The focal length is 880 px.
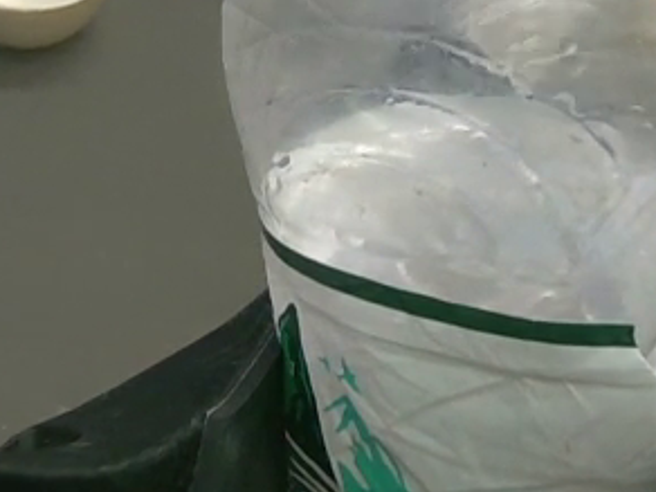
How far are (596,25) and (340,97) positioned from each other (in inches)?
0.98

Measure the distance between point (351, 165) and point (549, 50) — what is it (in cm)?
2.1

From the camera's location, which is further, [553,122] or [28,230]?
[28,230]

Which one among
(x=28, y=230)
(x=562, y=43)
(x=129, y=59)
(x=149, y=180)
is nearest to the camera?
(x=562, y=43)

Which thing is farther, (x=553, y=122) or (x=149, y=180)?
(x=149, y=180)

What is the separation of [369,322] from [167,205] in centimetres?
51.1

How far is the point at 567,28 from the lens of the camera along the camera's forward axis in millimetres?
72

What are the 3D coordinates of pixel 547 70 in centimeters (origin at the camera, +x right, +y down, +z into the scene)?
(1.9, -1.5, 7.4)

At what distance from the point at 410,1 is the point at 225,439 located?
0.04 m

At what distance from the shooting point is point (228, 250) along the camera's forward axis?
57.3 centimetres

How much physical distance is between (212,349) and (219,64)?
1.891ft

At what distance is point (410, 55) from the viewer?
0.257ft

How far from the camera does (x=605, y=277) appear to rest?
0.251 feet

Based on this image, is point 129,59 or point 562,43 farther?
point 129,59

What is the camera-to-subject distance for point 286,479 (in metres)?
0.11

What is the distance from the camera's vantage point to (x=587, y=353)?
78 mm

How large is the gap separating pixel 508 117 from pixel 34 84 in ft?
1.91

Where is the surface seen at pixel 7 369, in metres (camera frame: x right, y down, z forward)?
(-0.167, 0.064, 0.502)

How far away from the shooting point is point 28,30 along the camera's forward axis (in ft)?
1.94

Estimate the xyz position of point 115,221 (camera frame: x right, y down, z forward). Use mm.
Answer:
(-129, -17, 567)

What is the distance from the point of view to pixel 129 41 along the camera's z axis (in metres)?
0.65

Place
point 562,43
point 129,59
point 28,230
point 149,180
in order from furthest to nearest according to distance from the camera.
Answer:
point 129,59
point 149,180
point 28,230
point 562,43

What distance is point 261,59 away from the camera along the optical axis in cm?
8.8
